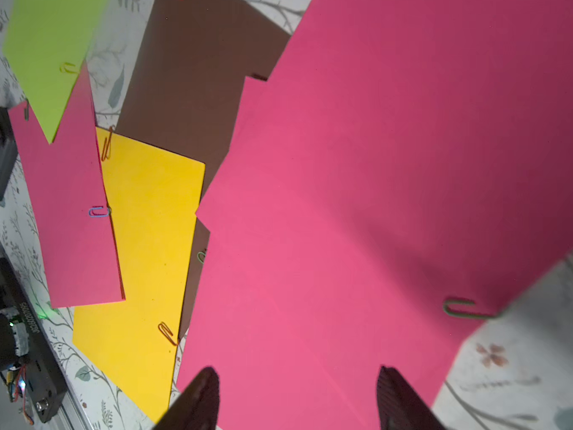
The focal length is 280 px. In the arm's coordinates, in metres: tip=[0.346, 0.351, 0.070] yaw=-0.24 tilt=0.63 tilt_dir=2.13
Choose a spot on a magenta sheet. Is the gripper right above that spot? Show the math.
Magenta sheet: pixel (346, 236)
Where the gripper would land: (353, 325)
Error right in the picture ≈ -0.003 m
Error up in the picture ≈ 0.042 m
Picture right, in the arm's axes = (cos(yaw), sin(yaw)) = (cos(-0.24), sin(-0.24)) = (0.971, -0.238)
Picture up, in the arm's axes = (-sin(yaw), cos(yaw)) = (0.238, 0.971)
Move = error right × picture right + error up × picture up = -0.003 × (0.971, -0.238) + 0.042 × (0.238, 0.971) = (0.007, 0.041) m
Target = tip + move = (0.346, 0.351) + (0.007, 0.041) = (0.353, 0.392) m
Distance to move = √(0.007² + 0.041²) = 0.042 m
Lined up (within 0.02 m)? 0.042 ≥ 0.02, so no
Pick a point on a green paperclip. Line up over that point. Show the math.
Green paperclip: pixel (466, 308)
Where the gripper would land: (353, 325)
Error right in the picture ≈ 0.050 m
Error up in the picture ≈ 0.016 m
Picture right, in the arm's axes = (cos(yaw), sin(yaw)) = (cos(-0.24), sin(-0.24)) = (0.971, -0.238)
Picture up, in the arm's axes = (-sin(yaw), cos(yaw)) = (0.238, 0.971)
Move = error right × picture right + error up × picture up = 0.050 × (0.971, -0.238) + 0.016 × (0.238, 0.971) = (0.052, 0.004) m
Target = tip + move = (0.346, 0.351) + (0.052, 0.004) = (0.398, 0.355) m
Distance to move = √(0.052² + 0.004²) = 0.052 m
Lined up before the move (within 0.02 m)? 0.052 ≥ 0.02, so no
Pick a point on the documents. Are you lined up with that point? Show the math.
Documents: pixel (145, 259)
Where the gripper would land: (353, 325)
Error right in the picture ≈ -0.170 m
Error up in the picture ≈ 0.017 m
Picture right, in the arm's axes = (cos(yaw), sin(yaw)) = (cos(-0.24), sin(-0.24)) = (0.971, -0.238)
Picture up, in the arm's axes = (-sin(yaw), cos(yaw)) = (0.238, 0.971)
Move = error right × picture right + error up × picture up = -0.170 × (0.971, -0.238) + 0.017 × (0.238, 0.971) = (-0.161, 0.057) m
Target = tip + move = (0.346, 0.351) + (-0.161, 0.057) = (0.185, 0.408) m
Distance to move = √((-0.161)² + 0.057²) = 0.171 m
Lined up (within 0.02 m)? 0.171 ≥ 0.02, so no
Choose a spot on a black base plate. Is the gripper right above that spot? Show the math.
Black base plate: pixel (40, 359)
Where the gripper would land: (353, 325)
Error right in the picture ≈ -0.360 m
Error up in the picture ≈ -0.105 m
Picture right, in the arm's axes = (cos(yaw), sin(yaw)) = (cos(-0.24), sin(-0.24)) = (0.971, -0.238)
Picture up, in the arm's axes = (-sin(yaw), cos(yaw)) = (0.238, 0.971)
Move = error right × picture right + error up × picture up = -0.360 × (0.971, -0.238) + (-0.105) × (0.238, 0.971) = (-0.375, -0.016) m
Target = tip + move = (0.346, 0.351) + (-0.375, -0.016) = (-0.029, 0.335) m
Distance to move = √((-0.375)² + (-0.016)²) = 0.375 m
Lined up (within 0.02 m)? 0.375 ≥ 0.02, so no
